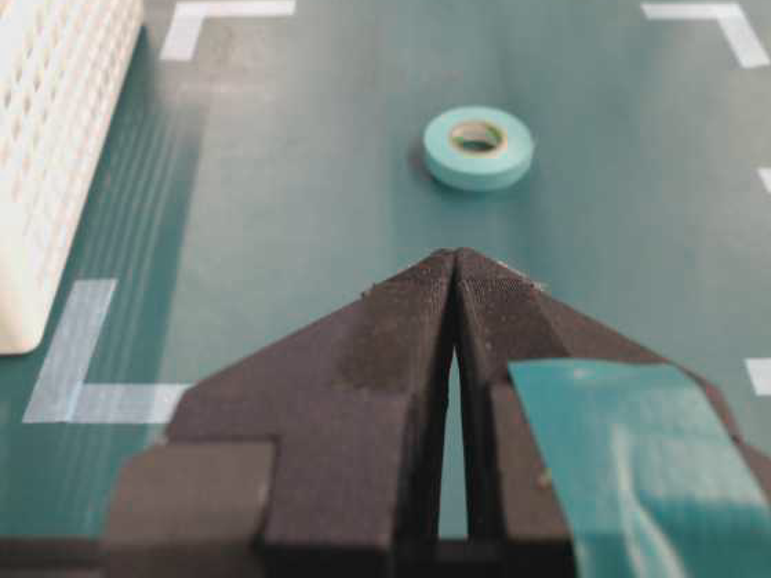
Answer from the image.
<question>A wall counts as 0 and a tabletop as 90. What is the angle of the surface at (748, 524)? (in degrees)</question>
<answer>57</answer>
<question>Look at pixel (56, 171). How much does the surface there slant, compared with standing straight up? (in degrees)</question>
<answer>2</answer>
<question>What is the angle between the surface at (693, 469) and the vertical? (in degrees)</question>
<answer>77</answer>
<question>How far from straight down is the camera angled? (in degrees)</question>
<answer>42</answer>
